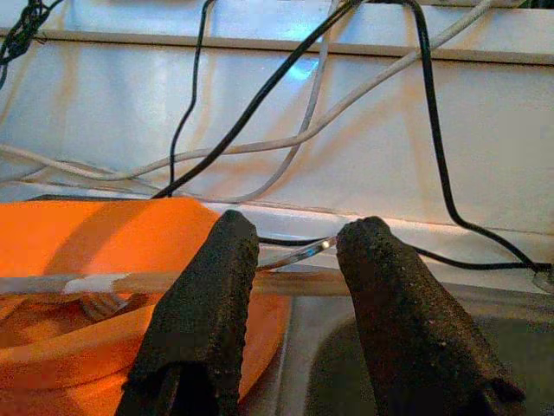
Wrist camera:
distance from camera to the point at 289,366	0.198m
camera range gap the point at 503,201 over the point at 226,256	0.268m
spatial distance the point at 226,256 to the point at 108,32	0.364m
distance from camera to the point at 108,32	0.348m
